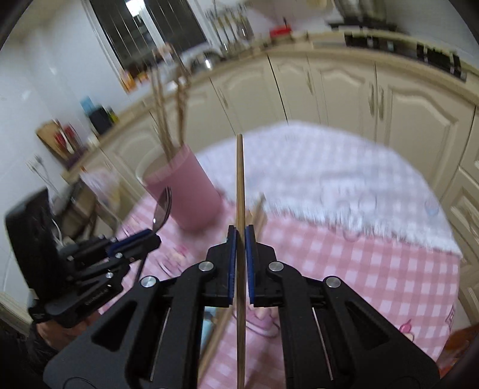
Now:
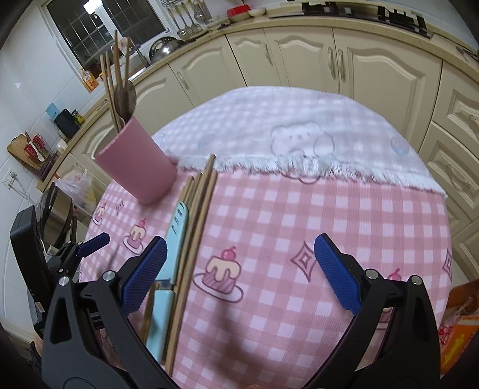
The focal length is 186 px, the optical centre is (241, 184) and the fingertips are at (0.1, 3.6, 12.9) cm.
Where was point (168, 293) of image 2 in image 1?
[208, 324]
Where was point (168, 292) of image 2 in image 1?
[208, 322]
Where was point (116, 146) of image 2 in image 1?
[170, 178]
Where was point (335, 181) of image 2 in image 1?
[373, 239]
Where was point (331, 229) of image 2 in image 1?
[364, 283]
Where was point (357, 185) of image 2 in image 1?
[391, 244]
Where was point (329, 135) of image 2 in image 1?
[373, 192]
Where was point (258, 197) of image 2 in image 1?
[305, 245]
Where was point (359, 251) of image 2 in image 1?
[383, 303]
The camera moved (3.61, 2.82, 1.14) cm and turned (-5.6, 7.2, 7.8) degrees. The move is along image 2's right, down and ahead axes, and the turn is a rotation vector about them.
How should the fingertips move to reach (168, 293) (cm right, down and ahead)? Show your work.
In image 1: (208, 324)
Lens distortion: too large to triangulate
Estimated depth ≈ 14.9 cm
Right of the camera ≈ -7.2 cm
Down from the camera ≈ 10.8 cm
Offset = (right, down, depth) − fingertips = (-7.2, 10.8, 14.9) − (0.1, 3.6, 12.9) = (-7.3, 7.2, 2.0) cm
Between the fingers? no
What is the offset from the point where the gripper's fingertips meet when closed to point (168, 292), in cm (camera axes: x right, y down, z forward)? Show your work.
In image 1: (208, 322)
Lens distortion: too large to triangulate
Estimated depth ≈ 15.0 cm
Right of the camera ≈ -7.2 cm
Down from the camera ≈ 10.7 cm
Offset = (right, down, depth) − fingertips = (-7.2, 10.7, 15.0) − (0.1, 3.6, 12.9) = (-7.3, 7.1, 2.1) cm
Between the fingers? no
